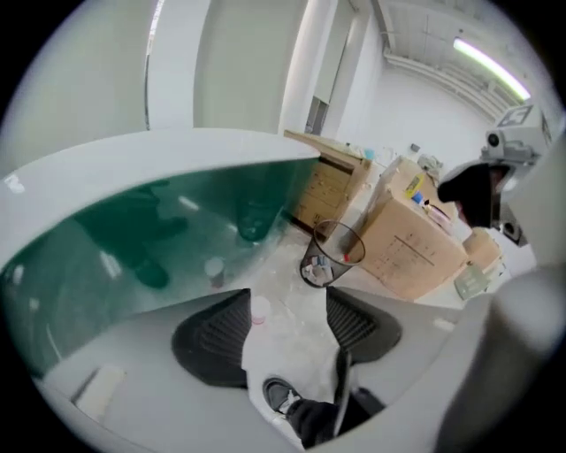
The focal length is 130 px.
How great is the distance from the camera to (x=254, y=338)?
39.0cm

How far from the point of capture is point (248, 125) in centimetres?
82.7

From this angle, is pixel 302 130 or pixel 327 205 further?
pixel 302 130

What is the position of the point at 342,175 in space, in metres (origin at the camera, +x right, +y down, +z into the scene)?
(0.256, -0.223, 0.543)

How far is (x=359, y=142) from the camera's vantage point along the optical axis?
7.104 feet

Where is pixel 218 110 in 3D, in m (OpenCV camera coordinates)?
(-0.401, -0.706, 0.609)

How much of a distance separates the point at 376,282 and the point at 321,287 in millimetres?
373

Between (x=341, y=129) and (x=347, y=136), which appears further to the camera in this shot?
(x=347, y=136)

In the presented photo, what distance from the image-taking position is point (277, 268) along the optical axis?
640mm

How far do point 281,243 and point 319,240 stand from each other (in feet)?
0.767

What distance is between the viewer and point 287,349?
380 mm

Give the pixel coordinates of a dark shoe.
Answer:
(281, 394)

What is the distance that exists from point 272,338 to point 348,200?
0.664 m

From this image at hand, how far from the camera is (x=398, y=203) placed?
1.537 ft

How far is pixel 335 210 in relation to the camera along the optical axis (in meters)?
0.657

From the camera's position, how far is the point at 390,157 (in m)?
1.865

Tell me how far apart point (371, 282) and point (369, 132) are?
2.728m

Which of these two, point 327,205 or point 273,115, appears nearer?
point 327,205
